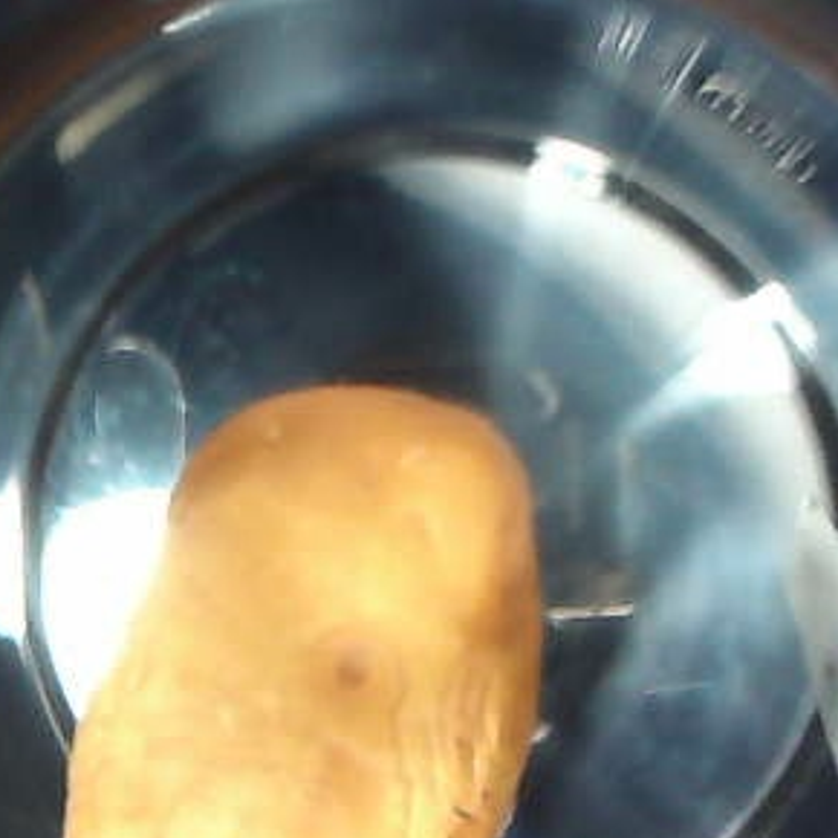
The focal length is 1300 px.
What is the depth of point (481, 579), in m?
0.147
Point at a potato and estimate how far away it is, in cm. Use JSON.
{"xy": [319, 700], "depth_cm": 14.4}
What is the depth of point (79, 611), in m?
0.225
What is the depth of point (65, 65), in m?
0.195
